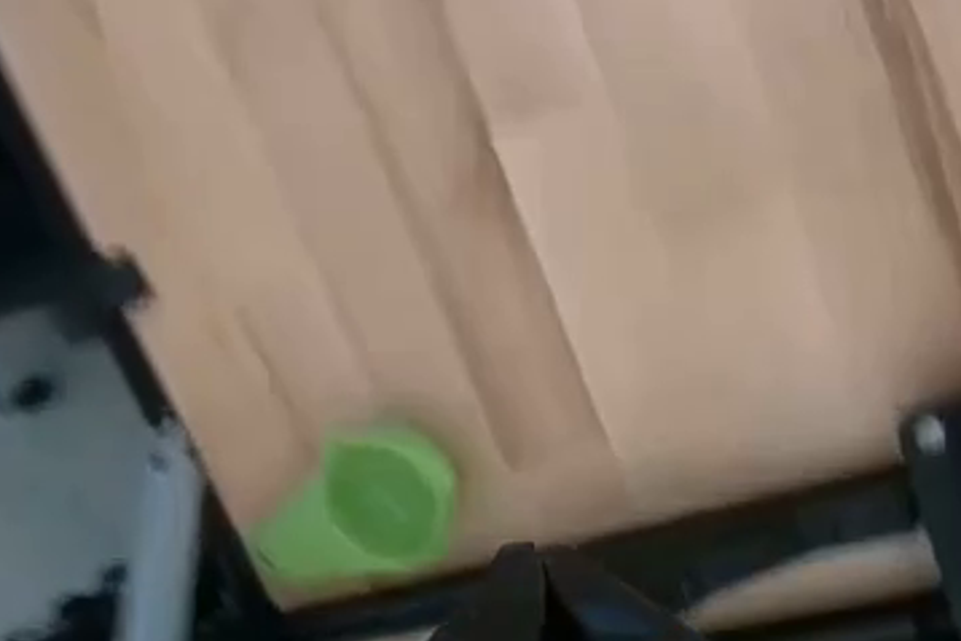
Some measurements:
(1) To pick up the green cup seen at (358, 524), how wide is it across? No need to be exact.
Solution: 6 centimeters
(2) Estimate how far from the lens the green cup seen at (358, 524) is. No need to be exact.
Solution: 37 centimeters
